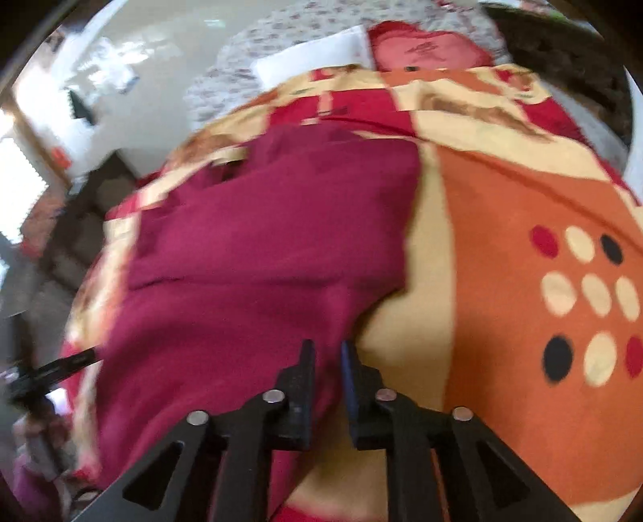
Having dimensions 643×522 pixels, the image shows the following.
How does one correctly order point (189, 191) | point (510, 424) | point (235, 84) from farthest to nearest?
point (235, 84) → point (189, 191) → point (510, 424)

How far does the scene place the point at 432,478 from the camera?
0.042m

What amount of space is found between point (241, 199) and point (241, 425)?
0.752ft

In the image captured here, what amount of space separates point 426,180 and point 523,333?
0.516 ft

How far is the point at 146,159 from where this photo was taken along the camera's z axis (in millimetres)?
1291

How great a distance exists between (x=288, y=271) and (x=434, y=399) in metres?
0.132

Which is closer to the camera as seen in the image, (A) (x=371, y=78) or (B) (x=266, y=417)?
(B) (x=266, y=417)

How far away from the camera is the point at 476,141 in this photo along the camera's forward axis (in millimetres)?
198

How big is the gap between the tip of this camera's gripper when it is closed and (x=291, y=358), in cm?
3.3

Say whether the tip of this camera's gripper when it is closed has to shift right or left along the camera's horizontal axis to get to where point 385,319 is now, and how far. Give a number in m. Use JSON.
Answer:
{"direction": "right", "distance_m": 0.041}

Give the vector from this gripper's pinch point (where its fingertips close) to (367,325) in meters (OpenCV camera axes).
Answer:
(0.029, -0.010, 0.034)

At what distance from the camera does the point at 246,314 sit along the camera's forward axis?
181mm

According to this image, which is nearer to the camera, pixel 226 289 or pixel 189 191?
pixel 226 289

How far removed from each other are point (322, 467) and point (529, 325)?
0.168m

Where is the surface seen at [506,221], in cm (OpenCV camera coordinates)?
(15.9, -5.5, 16.7)

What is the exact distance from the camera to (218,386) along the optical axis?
15.1 centimetres

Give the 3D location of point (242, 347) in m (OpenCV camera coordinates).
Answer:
(-0.057, 0.044, 0.166)

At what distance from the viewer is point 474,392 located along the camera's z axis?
12.5 cm

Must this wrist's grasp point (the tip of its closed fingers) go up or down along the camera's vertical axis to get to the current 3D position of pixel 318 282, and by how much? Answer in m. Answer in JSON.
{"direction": "up", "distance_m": 0.038}

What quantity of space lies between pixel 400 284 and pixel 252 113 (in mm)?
498

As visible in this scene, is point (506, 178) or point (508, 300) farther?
point (506, 178)

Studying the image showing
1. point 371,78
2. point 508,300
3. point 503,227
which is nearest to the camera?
point 508,300

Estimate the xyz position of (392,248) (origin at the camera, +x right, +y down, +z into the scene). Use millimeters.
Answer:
(48, -25, 165)

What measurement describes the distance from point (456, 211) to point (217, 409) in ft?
0.792

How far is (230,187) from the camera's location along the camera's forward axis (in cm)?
26.0

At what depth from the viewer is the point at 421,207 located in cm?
19.5

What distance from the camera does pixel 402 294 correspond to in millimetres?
168
